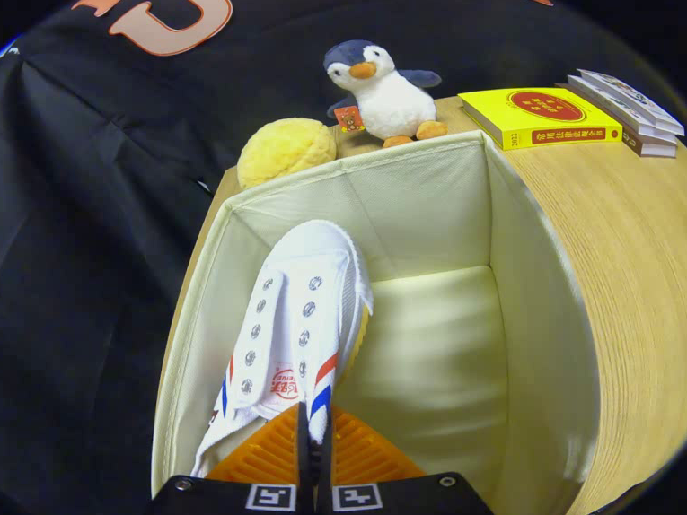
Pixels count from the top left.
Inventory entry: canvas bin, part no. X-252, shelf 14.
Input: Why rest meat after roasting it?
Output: Resting helps the meat hold on to its juices when it is cut.
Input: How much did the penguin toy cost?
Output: Can't tell from the photo.
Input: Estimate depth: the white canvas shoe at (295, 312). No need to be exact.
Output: 15 centimetres
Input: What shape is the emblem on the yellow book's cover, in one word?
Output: Oval
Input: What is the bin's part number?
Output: X-252
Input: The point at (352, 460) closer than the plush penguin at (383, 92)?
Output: yes
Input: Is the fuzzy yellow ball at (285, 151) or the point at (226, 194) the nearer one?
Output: the fuzzy yellow ball at (285, 151)
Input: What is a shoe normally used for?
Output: It is worn to cover and protect the foot.
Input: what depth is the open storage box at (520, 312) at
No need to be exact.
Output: 16 centimetres
